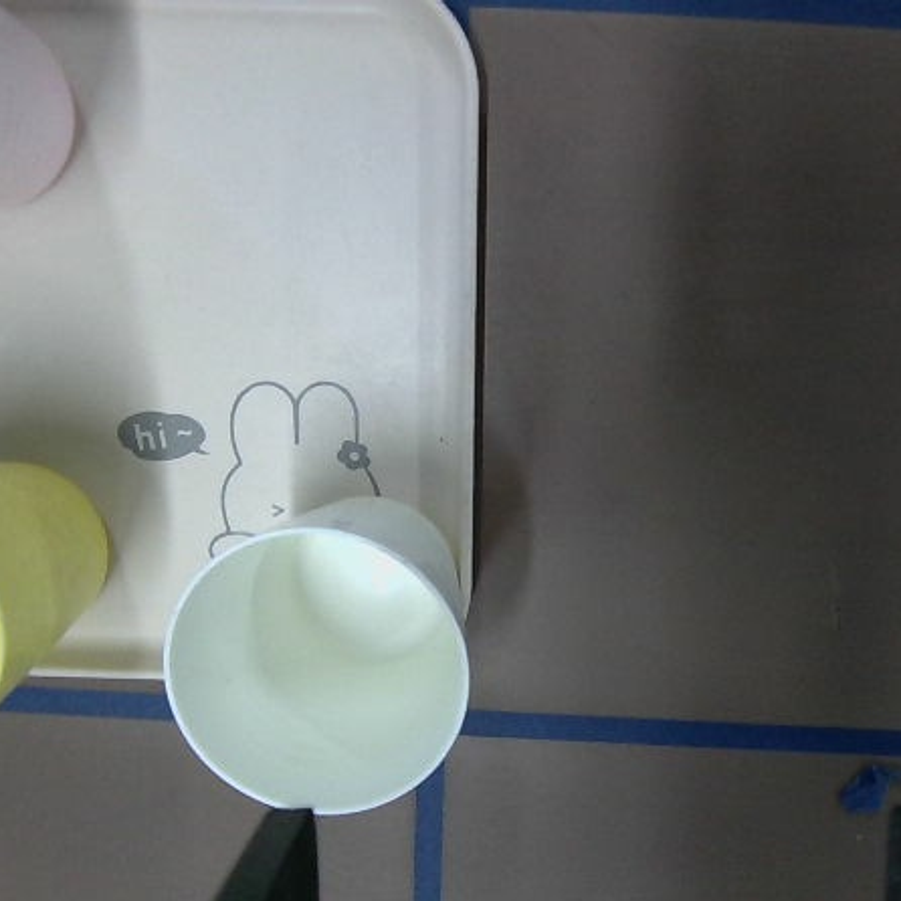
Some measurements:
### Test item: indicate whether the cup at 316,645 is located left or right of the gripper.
Left.

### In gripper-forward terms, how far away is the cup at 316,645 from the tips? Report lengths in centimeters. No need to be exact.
16 centimeters.

